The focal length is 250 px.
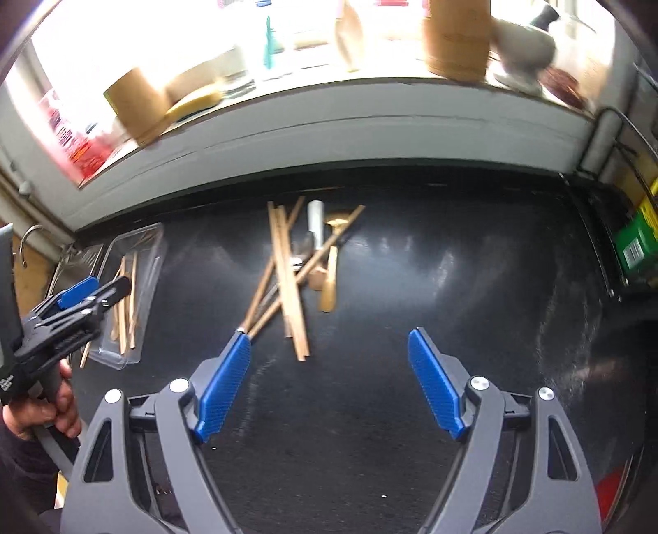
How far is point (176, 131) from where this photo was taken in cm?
30.0

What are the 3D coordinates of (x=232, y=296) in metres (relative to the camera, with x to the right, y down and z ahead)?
(-0.131, 0.035, 0.320)

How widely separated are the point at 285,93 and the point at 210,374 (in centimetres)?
31.7

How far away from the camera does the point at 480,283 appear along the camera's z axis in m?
0.264

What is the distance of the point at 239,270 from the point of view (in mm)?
338

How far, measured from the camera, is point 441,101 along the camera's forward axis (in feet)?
0.797

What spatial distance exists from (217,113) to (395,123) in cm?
24.7

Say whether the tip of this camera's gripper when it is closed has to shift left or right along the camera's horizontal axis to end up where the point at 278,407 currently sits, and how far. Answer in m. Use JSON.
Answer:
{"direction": "left", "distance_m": 0.058}

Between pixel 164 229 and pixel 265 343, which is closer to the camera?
pixel 265 343

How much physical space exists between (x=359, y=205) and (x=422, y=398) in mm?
263

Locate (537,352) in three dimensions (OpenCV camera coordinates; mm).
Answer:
(240, 95, 208)

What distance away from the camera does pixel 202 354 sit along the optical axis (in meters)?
0.285

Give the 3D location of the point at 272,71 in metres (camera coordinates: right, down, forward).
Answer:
(-0.080, -0.271, 0.259)

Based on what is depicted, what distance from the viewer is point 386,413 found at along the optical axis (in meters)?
0.220

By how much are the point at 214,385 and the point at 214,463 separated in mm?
252

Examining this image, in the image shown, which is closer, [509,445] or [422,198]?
[509,445]

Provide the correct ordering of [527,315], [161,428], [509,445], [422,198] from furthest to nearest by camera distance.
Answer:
[422,198]
[527,315]
[509,445]
[161,428]

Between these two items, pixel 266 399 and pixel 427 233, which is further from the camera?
pixel 427 233

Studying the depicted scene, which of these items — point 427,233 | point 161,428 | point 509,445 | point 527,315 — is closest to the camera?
point 161,428

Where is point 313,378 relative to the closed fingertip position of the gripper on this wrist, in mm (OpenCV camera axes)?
(-19, 79, 121)

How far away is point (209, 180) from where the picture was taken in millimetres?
397

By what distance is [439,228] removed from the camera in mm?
311

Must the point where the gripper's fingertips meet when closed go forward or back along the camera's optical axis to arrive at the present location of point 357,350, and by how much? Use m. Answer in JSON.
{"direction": "forward", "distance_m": 0.129}

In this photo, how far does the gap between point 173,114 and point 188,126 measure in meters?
0.042

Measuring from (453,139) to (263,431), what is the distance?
17.26 inches

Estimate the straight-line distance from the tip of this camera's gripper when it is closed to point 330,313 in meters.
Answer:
0.155

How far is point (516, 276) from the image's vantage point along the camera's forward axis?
0.843ft
